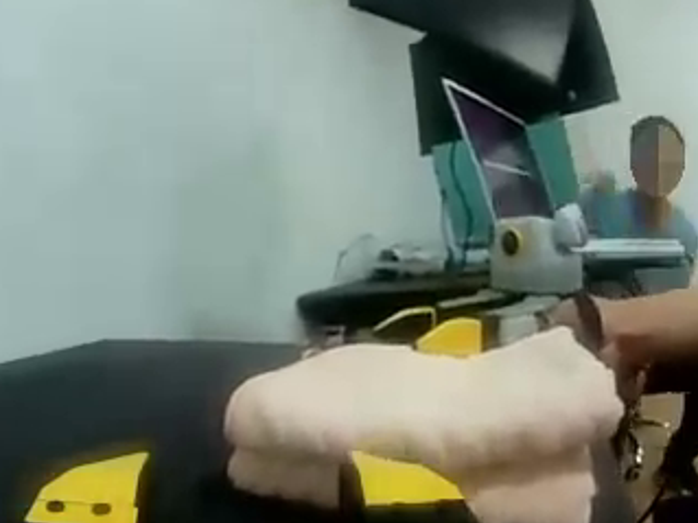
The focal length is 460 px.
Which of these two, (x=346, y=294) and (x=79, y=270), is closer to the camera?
(x=79, y=270)

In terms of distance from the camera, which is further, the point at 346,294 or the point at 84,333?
the point at 346,294

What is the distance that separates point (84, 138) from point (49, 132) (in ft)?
0.238

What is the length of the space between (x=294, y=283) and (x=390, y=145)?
106.9 cm

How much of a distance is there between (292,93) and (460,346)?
1218 mm

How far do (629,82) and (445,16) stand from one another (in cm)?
243.9

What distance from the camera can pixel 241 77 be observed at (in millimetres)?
1111

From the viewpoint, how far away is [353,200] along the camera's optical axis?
169.4cm

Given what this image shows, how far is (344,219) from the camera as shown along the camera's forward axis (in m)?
1.629

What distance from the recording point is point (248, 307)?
3.598ft

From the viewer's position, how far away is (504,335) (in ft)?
1.009

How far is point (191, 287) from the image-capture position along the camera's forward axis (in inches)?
36.06

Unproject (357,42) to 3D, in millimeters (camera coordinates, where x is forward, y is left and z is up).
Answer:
(1891, -70, 958)

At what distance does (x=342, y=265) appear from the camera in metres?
1.575

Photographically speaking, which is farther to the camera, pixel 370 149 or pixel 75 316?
pixel 370 149

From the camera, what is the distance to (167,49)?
861 mm

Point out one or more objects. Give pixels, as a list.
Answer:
- folded peach towel [423,427]
- desk [423,298]
- person [653,180]

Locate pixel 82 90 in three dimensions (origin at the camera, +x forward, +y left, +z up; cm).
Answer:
(65.9, 44.5, 29.8)
